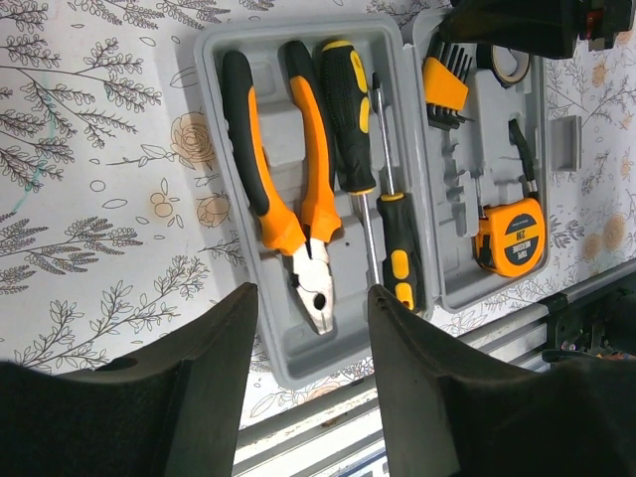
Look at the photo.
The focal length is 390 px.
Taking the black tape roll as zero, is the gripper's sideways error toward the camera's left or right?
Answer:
left
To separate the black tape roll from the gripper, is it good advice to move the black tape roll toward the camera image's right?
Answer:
yes
